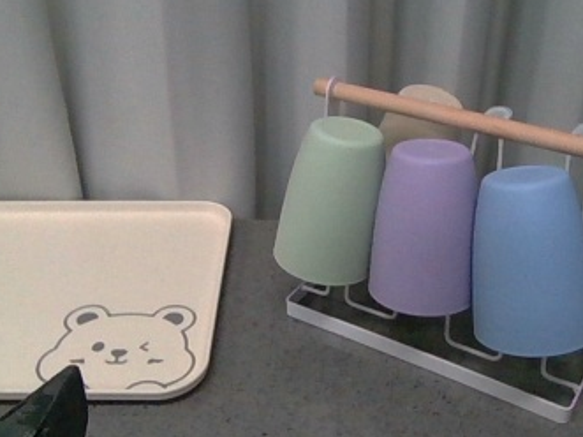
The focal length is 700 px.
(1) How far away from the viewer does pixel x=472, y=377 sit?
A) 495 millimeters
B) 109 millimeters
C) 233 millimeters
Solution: A) 495 millimeters
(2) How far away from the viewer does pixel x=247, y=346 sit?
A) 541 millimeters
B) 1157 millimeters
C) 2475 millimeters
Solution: A) 541 millimeters
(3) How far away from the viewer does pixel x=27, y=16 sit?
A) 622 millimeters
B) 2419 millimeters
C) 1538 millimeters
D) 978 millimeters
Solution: A) 622 millimeters
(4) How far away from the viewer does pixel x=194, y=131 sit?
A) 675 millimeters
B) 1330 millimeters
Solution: A) 675 millimeters
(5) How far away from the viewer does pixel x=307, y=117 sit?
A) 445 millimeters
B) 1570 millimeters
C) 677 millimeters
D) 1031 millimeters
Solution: C) 677 millimeters
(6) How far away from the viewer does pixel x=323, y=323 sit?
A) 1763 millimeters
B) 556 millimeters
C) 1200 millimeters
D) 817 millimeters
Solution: B) 556 millimeters
